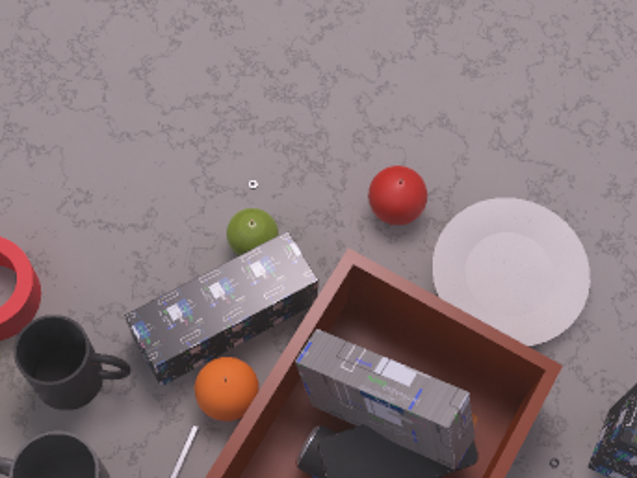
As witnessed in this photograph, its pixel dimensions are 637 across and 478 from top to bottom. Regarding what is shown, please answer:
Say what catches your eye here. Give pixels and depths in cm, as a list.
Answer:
- box [223, 307]: 123.4 cm

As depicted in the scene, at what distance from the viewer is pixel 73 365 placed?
1.27 m

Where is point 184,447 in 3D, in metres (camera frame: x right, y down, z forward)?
(-0.145, 0.227, 1.237)

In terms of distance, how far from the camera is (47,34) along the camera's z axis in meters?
1.45

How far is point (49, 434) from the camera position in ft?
3.77

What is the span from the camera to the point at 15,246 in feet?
4.20

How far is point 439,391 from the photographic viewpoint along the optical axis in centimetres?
110.9

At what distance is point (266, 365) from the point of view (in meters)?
1.29

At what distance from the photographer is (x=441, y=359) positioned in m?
1.29

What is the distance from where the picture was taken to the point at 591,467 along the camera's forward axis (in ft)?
4.08
